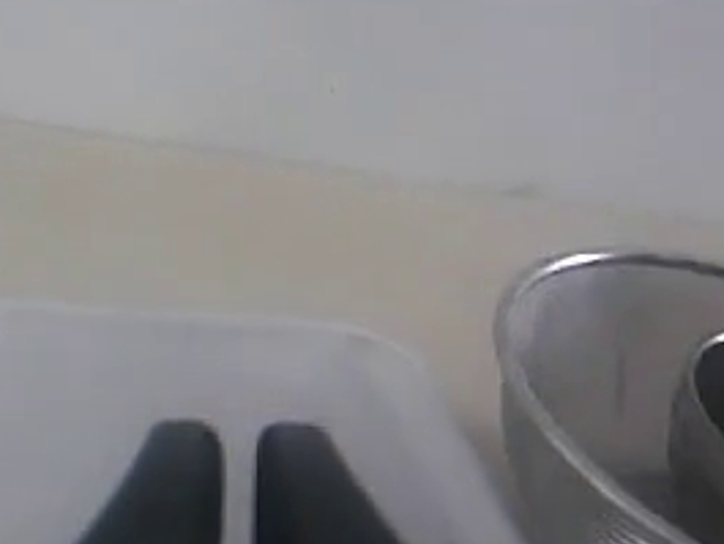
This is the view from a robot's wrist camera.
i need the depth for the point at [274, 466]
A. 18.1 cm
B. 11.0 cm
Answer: B.
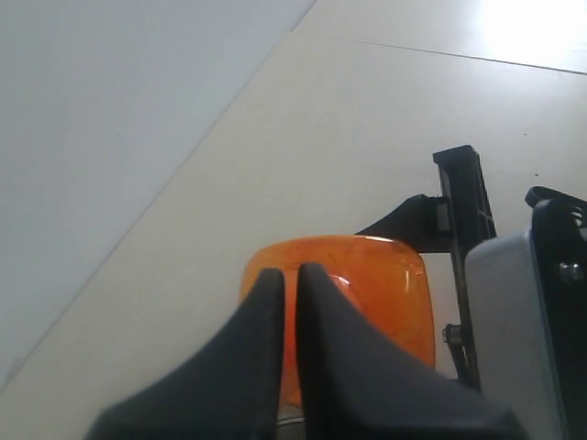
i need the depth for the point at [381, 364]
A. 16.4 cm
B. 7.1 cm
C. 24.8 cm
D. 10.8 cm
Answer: B.
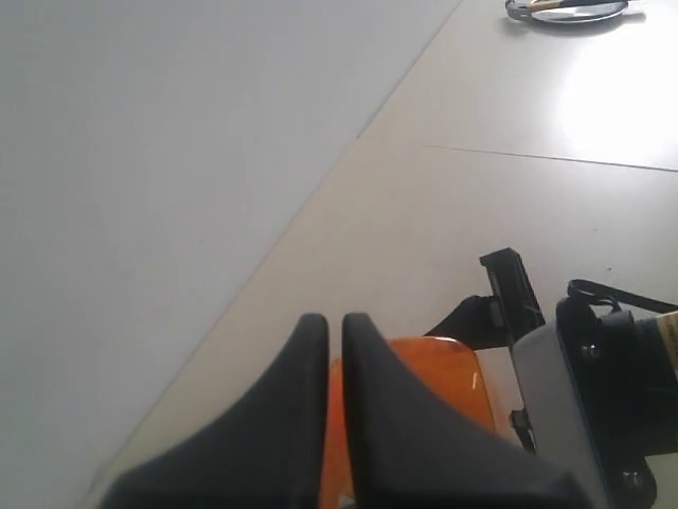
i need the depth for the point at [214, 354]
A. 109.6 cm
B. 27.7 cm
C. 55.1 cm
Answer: C.
